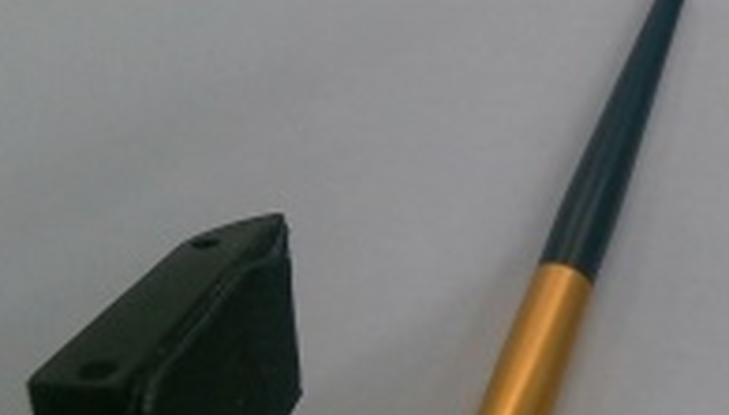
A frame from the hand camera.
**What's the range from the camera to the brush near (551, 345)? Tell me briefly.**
Depth: 15.3 centimeters.

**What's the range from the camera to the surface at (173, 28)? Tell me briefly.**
Depth: 20.8 centimeters.

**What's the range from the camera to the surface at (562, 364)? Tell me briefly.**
Depth: 15.4 centimeters.

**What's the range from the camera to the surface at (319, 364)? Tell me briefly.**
Depth: 16.5 centimeters.

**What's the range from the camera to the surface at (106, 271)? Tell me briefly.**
Depth: 17.5 centimeters.

